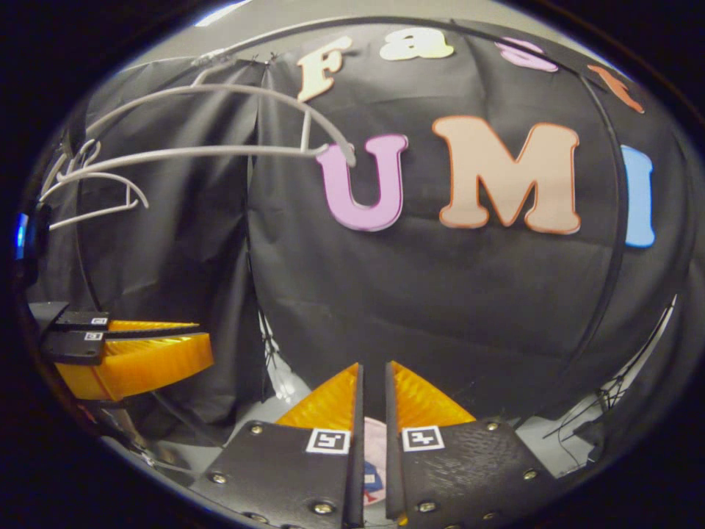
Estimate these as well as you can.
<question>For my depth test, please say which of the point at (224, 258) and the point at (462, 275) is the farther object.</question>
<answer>the point at (224, 258)</answer>
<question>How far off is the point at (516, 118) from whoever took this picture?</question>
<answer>approx. 32.4 centimeters</answer>
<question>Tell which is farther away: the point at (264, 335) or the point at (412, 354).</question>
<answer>the point at (264, 335)</answer>
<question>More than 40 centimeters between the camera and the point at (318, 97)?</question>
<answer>yes</answer>
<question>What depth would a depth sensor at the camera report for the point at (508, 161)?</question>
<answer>approx. 37.2 centimeters</answer>
